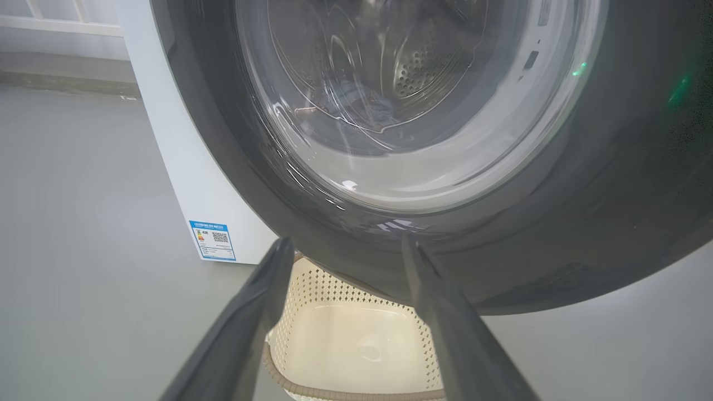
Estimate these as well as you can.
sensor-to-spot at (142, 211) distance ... 0.639 metres
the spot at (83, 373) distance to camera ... 0.378 metres
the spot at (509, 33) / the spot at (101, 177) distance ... 0.945 metres
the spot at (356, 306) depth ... 0.529 metres
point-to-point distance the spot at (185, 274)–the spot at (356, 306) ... 0.344 metres
